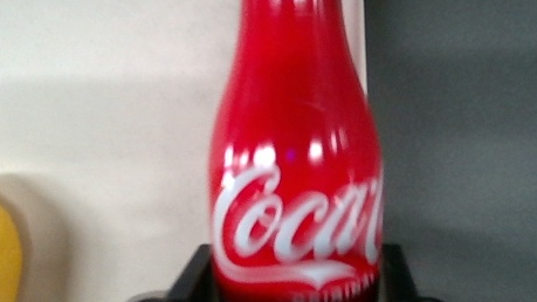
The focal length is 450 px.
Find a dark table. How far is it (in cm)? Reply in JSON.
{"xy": [529, 64], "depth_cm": 16.5}
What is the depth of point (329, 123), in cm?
10.6
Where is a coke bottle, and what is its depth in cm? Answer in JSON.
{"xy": [295, 145], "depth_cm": 10.4}
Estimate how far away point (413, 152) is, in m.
0.171
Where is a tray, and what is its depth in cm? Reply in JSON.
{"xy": [82, 6], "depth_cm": 16.7}
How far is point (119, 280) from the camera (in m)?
0.182
